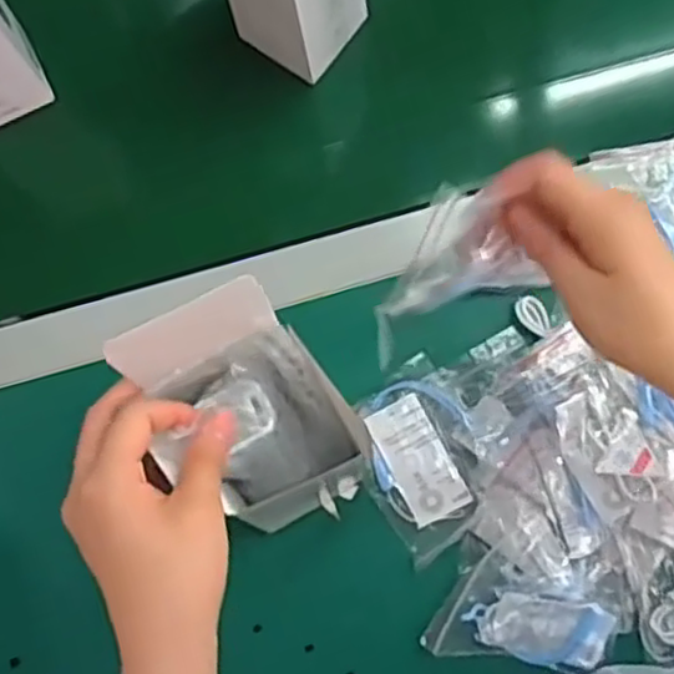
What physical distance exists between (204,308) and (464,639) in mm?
286

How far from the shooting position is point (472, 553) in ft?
1.782

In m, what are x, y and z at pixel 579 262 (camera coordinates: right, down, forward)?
(0.101, -0.031, 0.342)

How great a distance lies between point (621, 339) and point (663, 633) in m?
0.269

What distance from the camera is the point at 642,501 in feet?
1.678

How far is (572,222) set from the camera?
1.105 ft

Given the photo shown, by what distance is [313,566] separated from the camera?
1.815 ft

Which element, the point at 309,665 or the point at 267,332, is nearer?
the point at 267,332

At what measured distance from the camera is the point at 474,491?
54.4 centimetres

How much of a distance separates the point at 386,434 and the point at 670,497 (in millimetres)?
181

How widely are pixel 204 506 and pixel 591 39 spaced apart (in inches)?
37.18

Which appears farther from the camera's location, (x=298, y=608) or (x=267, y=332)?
(x=298, y=608)

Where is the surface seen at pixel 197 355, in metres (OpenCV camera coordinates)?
(-0.060, 0.008, 0.370)

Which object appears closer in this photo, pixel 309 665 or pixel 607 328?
pixel 607 328

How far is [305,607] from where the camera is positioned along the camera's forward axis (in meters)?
0.548

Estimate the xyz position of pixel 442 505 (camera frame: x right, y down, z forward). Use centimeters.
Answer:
(7.0, 10.8, 54.5)

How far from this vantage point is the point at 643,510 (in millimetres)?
511

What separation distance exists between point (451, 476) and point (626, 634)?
5.74 inches

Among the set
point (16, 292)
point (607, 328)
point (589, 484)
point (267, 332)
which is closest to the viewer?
point (607, 328)

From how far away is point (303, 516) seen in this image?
55.6 cm

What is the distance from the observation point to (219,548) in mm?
358

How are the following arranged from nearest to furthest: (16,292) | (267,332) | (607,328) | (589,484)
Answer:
(607,328)
(267,332)
(589,484)
(16,292)

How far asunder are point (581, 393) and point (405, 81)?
0.671 metres
